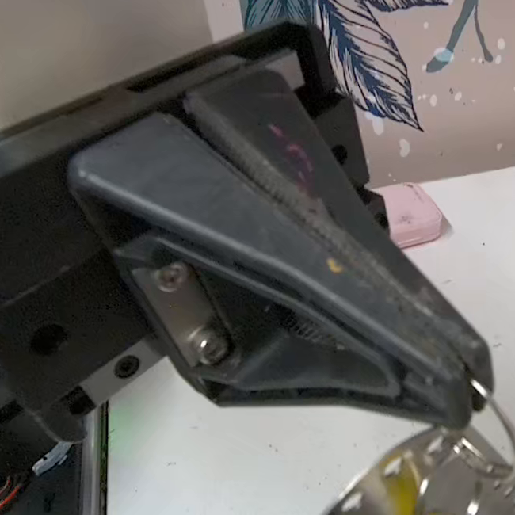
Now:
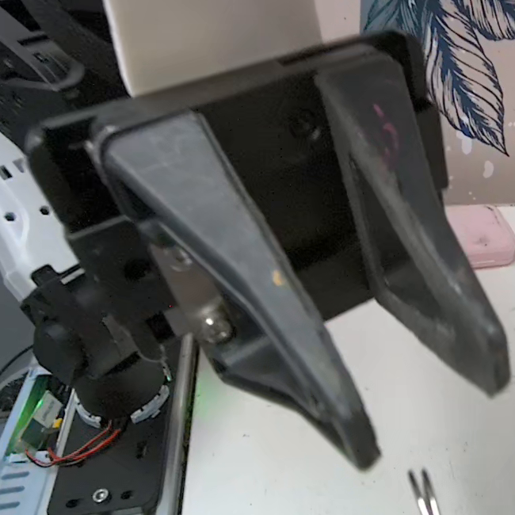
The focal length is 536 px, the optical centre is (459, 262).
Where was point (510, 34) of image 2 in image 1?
[404, 3]
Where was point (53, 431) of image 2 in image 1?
out of view
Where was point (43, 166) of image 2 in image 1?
moved
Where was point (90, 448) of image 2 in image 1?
out of view
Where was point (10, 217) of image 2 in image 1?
out of view
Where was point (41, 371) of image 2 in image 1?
out of view
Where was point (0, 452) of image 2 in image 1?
out of view
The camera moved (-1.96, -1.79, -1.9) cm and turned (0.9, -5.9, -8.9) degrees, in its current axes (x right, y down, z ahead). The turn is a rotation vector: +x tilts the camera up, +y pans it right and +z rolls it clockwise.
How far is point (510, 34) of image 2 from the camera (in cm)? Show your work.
In image 1: (404, 3)
Lens distortion: small, but non-square pixels can throw off triangulation
Estimated depth ≈ 68.9 cm
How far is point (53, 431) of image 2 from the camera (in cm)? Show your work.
In image 1: out of view, so can't triangulate
Estimated depth ≈ 42.8 cm
